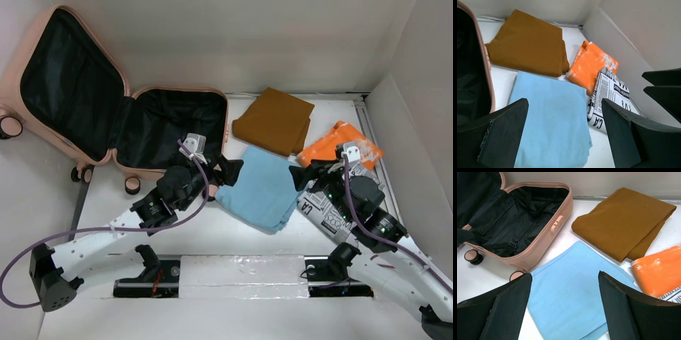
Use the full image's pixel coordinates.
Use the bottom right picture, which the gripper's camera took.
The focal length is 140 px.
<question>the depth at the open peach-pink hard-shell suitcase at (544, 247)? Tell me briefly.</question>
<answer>49.5 cm from the camera.</answer>
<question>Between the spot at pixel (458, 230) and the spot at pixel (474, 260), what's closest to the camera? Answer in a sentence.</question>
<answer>The spot at pixel (458, 230) is nearer.</answer>
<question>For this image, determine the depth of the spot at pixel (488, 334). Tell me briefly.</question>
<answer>Roughly 7.1 cm from the viewpoint.</answer>
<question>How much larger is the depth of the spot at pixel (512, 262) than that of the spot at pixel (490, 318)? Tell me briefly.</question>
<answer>About 36.2 cm.</answer>
